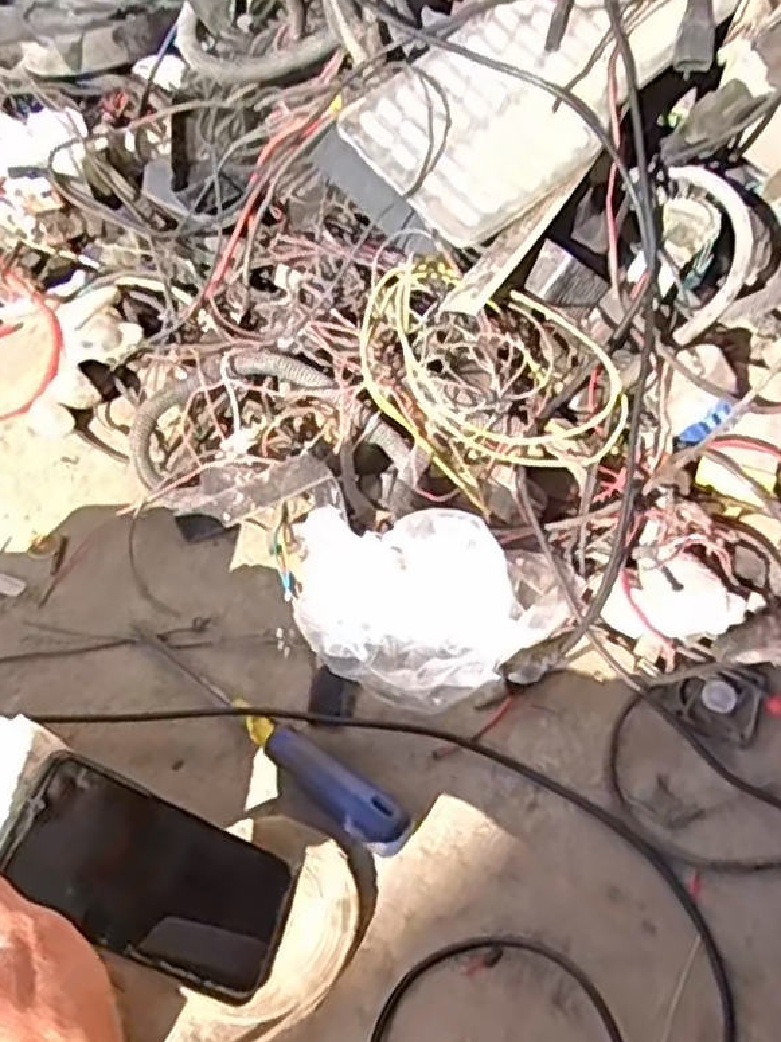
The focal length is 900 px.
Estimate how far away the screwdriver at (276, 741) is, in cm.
59.5
